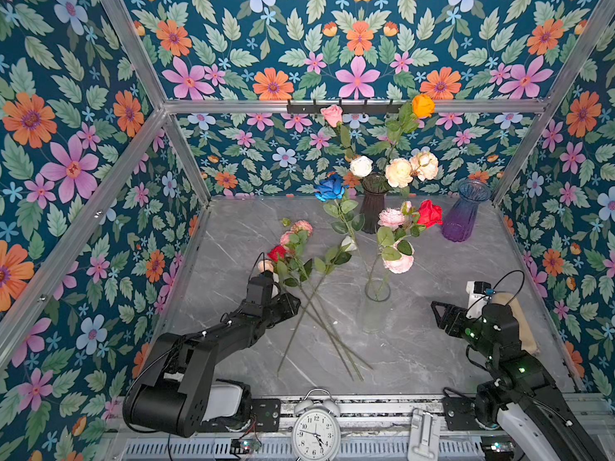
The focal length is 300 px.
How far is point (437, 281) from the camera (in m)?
1.00
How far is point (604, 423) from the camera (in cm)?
74.1
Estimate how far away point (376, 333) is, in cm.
88.1
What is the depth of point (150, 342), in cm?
91.6
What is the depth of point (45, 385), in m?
0.59
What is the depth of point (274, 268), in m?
0.99
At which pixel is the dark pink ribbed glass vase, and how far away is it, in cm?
(373, 186), 93.0 cm
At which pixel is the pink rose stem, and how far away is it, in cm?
(332, 114), 84.5 cm
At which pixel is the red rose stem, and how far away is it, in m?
(430, 214), 0.595 m
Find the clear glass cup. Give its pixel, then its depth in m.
(377, 293), 0.789 m
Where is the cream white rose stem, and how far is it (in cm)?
(342, 253), 102.7 cm
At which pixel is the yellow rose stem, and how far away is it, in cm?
(422, 105), 86.1 cm
